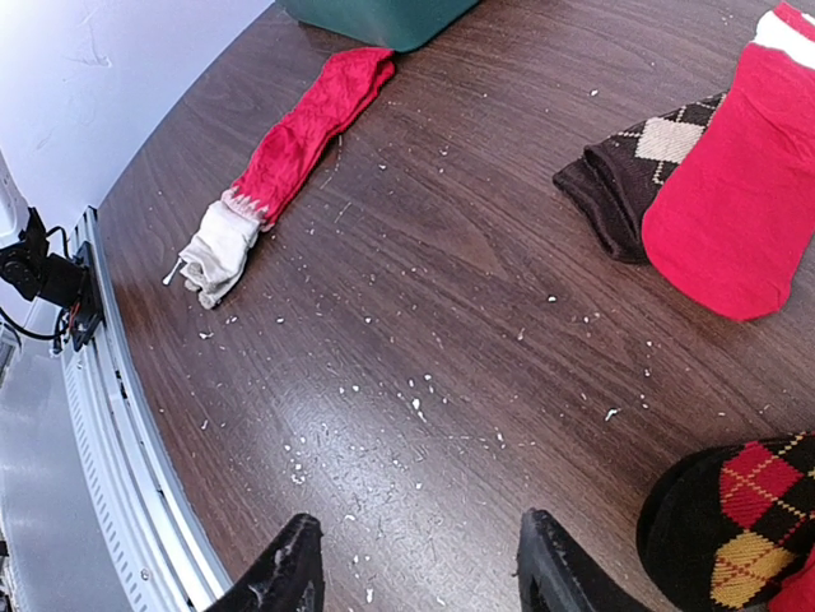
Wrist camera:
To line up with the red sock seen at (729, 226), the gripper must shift right.
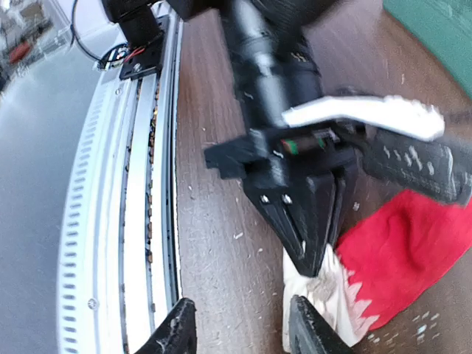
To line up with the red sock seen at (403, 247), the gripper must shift right.
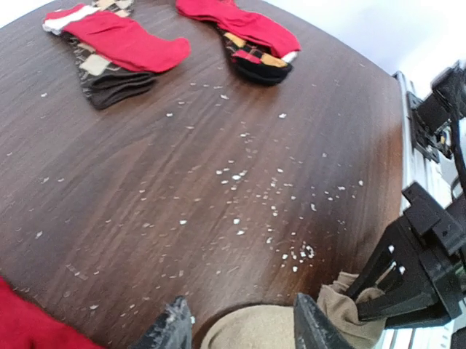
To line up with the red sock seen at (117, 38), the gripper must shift left.
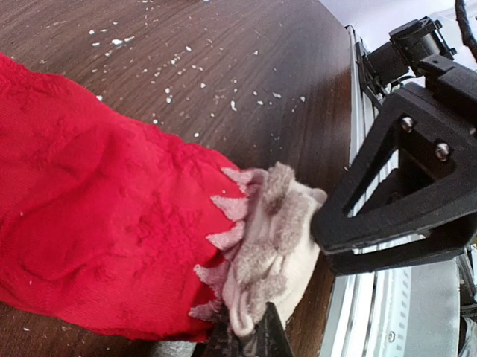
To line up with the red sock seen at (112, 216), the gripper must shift left.
